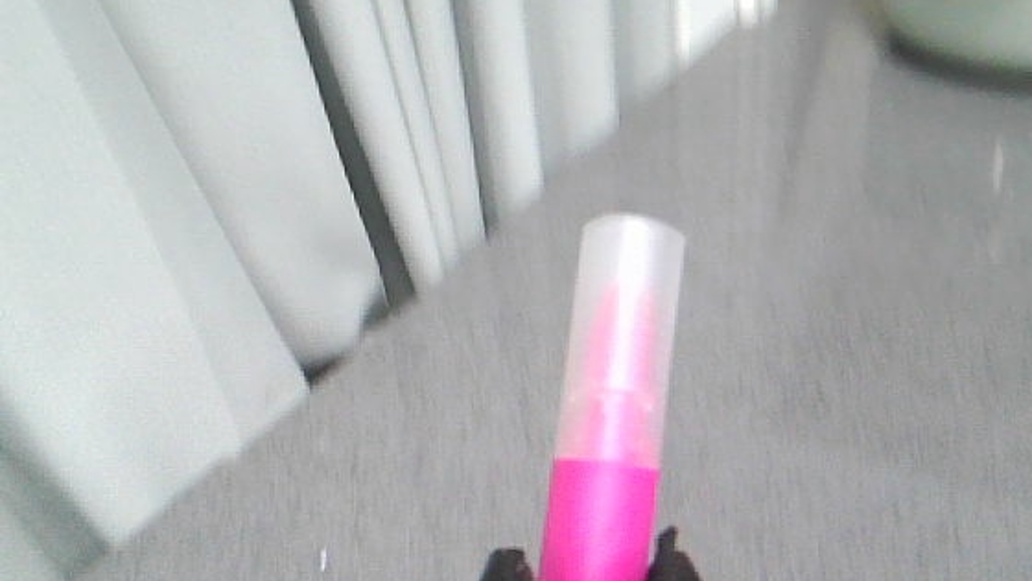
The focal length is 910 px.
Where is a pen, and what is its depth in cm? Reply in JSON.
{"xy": [603, 478], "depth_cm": 10.7}
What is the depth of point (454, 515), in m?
0.43
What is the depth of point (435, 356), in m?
0.52
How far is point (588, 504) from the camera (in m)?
0.11
